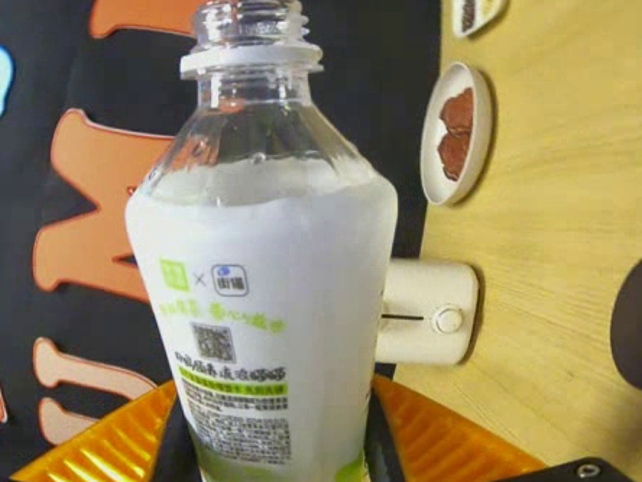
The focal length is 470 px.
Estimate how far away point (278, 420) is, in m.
0.094
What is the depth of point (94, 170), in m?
0.760
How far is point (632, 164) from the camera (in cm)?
23.7
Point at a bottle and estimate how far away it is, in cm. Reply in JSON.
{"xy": [262, 203], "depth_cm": 8.4}
